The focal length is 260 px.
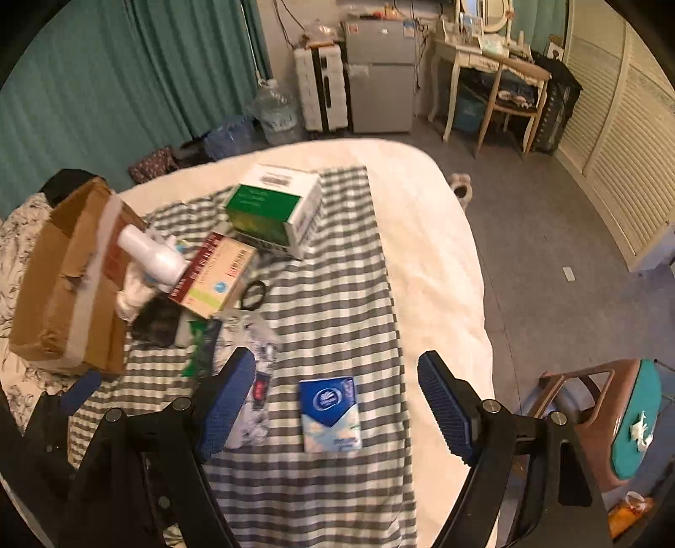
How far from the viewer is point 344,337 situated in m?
0.264

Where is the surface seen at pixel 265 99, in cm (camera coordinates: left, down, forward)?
(44.5, -113.2, 127.2)

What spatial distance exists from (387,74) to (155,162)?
5.361 feet

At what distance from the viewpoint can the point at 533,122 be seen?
110.3 centimetres

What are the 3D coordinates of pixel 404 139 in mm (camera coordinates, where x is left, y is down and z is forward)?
(-439, -934, 1468)

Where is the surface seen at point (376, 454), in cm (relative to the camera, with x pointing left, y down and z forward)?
(-3.7, 16.0, 20.2)

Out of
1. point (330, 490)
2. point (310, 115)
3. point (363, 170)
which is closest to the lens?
point (330, 490)

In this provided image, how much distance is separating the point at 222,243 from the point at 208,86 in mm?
2009

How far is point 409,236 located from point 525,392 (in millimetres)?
822

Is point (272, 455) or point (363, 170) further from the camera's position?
point (363, 170)

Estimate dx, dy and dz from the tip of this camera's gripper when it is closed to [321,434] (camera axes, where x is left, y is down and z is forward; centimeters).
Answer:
(1.5, 10.0, 7.7)

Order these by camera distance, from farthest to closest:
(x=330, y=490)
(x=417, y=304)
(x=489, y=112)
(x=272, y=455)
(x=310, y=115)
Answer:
(x=310, y=115), (x=489, y=112), (x=417, y=304), (x=272, y=455), (x=330, y=490)

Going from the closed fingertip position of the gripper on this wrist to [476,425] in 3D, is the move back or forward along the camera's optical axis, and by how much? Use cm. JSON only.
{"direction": "back", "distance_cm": 6.4}

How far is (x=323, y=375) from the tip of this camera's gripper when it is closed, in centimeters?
13.3

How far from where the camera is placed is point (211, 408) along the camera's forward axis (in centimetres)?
7.0

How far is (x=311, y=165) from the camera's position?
1.298 feet

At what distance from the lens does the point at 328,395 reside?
21.9 cm

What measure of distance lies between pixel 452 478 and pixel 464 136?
1.956 meters

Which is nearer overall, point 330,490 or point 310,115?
point 330,490

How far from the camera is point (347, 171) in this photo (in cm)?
36.9

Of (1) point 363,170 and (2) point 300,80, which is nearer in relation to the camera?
(1) point 363,170

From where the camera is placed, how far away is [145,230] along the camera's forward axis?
36.3 cm

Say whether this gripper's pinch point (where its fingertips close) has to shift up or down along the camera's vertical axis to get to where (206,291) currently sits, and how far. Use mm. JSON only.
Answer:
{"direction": "up", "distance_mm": 27}

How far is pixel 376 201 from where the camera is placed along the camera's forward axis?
0.341m

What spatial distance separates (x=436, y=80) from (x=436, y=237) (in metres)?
1.760

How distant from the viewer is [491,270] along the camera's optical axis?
37.73 inches

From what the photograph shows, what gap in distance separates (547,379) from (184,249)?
1.099 metres
